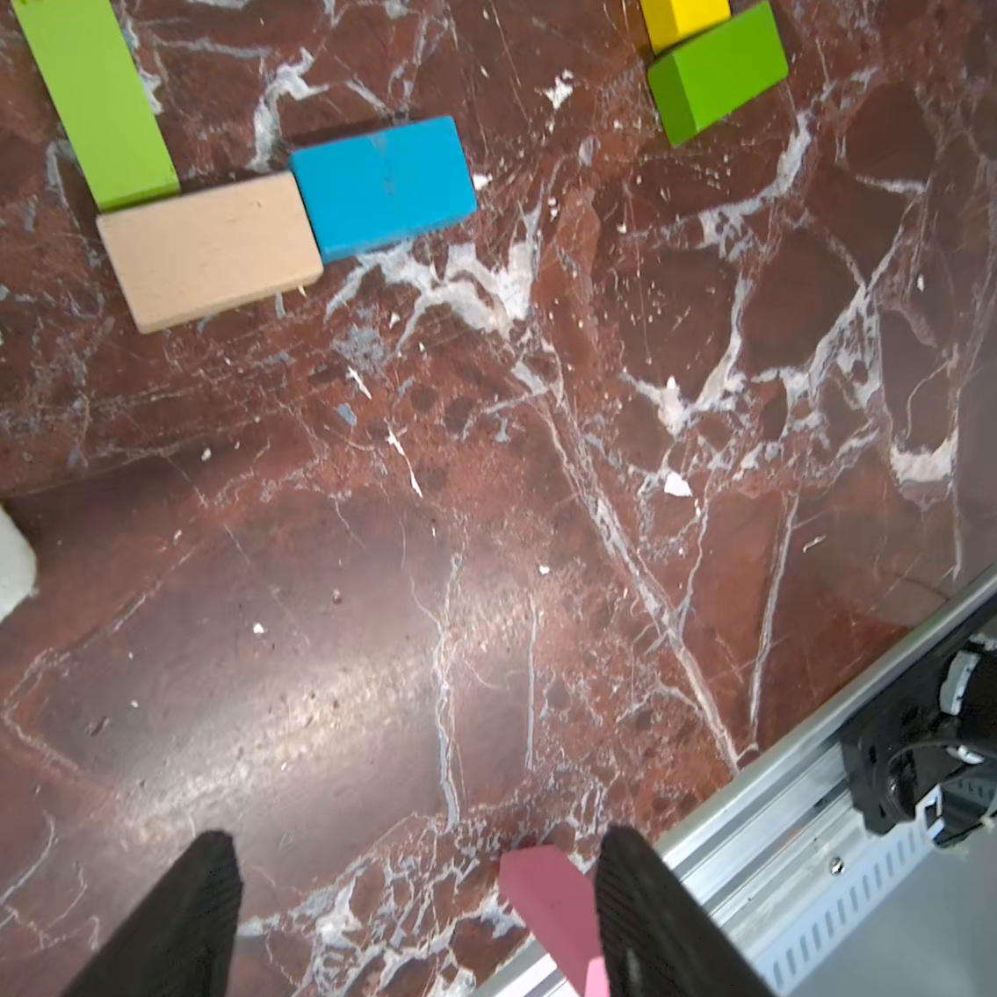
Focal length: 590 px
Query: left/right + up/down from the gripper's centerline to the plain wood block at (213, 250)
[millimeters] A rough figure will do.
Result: 61 to the left and 77 up
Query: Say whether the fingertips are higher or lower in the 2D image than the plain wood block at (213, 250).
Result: lower
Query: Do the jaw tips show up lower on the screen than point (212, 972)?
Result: no
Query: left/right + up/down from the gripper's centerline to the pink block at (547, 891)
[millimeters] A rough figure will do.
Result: 51 to the right and 138 down
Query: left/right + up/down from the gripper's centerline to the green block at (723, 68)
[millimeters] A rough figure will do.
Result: 126 to the right and 135 up
